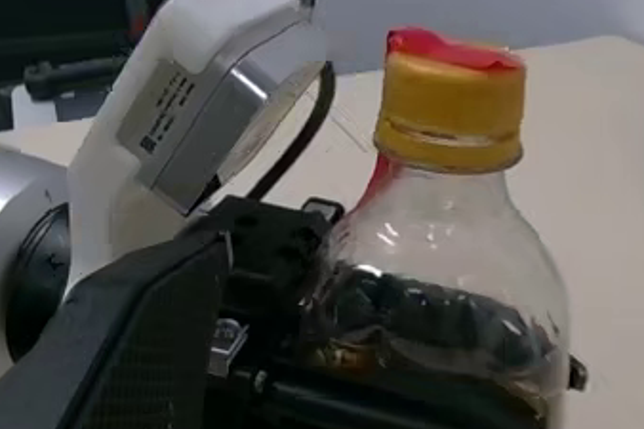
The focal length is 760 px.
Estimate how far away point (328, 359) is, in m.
0.157
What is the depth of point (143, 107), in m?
0.147
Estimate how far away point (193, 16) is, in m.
0.136
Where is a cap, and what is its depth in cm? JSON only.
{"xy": [452, 96], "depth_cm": 14.2}
